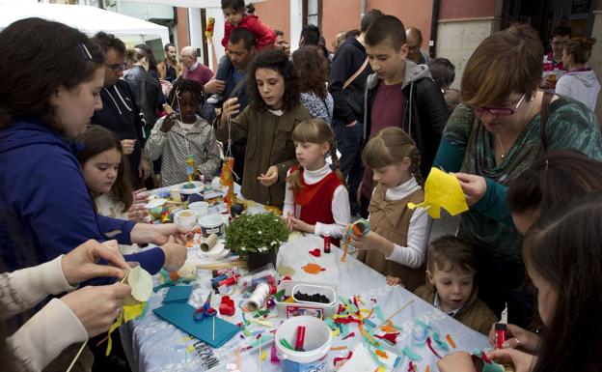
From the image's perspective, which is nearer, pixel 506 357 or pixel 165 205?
pixel 506 357

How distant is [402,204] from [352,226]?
0.43 m

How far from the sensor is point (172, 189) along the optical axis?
2629 millimetres

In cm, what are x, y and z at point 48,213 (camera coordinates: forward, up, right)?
(114, -8, -75)

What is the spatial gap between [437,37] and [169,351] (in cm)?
747

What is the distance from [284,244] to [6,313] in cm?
127

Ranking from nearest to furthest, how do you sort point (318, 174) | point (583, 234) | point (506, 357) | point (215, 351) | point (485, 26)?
point (583, 234)
point (506, 357)
point (215, 351)
point (318, 174)
point (485, 26)

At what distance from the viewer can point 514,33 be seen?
1.37 metres

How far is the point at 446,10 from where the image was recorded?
7.01 metres

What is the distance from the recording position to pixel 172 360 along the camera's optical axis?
1233mm

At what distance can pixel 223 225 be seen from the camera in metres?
2.03

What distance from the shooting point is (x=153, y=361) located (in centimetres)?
123

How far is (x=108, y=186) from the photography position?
79.7 inches

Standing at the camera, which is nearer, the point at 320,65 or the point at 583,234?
the point at 583,234

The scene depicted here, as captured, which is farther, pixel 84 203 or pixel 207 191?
pixel 207 191

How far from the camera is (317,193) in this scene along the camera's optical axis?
2.23 meters

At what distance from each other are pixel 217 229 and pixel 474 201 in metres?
1.24

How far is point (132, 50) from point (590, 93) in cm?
619

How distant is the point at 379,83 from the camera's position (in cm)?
282

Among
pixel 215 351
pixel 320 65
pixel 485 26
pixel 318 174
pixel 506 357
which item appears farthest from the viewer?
pixel 485 26

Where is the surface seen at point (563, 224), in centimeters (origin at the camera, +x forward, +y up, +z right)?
(74, -7, 50)

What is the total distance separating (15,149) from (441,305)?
1.68 meters

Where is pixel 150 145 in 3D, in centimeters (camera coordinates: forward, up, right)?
(317, 33, -123)
